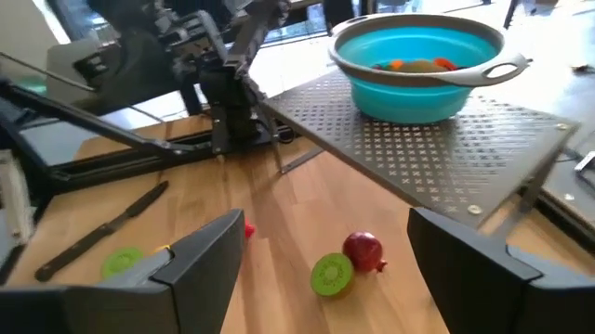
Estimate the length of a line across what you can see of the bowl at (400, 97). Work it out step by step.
Actual size ≈ 16.6 cm
Opposite edges: (340, 68), (523, 68)
Size in the image = 523 − 340 = 183 px
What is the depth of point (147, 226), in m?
0.457
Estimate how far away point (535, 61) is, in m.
2.559
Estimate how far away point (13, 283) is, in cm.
40.3
